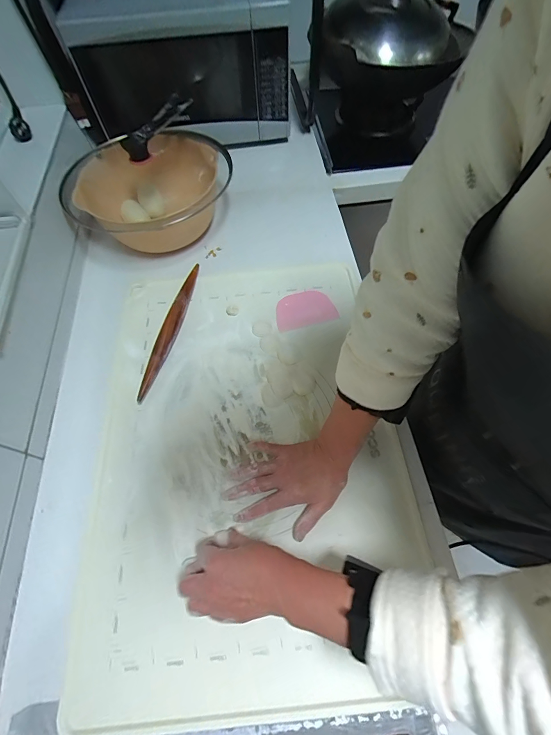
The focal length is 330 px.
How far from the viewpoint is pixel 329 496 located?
1.402 ft

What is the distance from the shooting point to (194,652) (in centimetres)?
38.1

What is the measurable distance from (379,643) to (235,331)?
1.520ft

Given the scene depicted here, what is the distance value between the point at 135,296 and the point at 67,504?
0.361 meters

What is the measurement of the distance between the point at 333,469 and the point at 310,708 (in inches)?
9.83

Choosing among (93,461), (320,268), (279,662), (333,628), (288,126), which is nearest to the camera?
(333,628)

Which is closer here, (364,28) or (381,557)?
(381,557)

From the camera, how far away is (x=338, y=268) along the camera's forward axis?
650 mm

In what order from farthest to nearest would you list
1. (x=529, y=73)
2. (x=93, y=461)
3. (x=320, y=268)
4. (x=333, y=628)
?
(x=320, y=268) > (x=93, y=461) > (x=333, y=628) > (x=529, y=73)

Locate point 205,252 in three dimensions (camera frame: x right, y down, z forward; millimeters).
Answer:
(-144, -237, 670)

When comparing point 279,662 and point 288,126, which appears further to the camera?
point 288,126

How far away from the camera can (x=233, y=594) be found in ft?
1.076

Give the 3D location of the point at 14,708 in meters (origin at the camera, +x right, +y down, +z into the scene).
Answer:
(-0.289, 0.377, 0.360)

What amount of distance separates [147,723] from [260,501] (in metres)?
0.252

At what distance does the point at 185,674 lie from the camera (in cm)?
37.0

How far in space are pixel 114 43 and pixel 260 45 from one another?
282 mm

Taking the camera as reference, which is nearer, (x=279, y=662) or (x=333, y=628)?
(x=333, y=628)

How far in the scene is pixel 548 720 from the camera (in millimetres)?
186

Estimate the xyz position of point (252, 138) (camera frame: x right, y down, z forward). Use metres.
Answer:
(-0.056, -0.567, 0.805)

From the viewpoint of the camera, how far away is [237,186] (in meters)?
0.737

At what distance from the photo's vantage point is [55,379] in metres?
0.503

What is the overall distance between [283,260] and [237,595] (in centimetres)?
56.6

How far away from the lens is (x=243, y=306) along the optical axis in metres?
0.605
